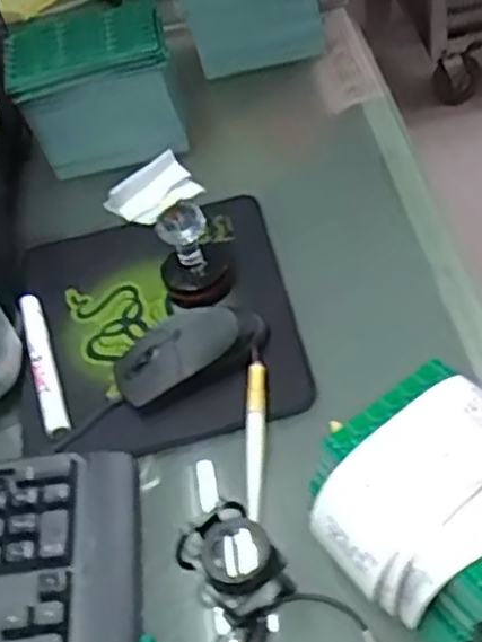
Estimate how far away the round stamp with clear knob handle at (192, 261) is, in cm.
62.1
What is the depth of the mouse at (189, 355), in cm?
58.6
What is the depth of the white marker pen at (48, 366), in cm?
60.3
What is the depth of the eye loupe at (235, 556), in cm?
45.9
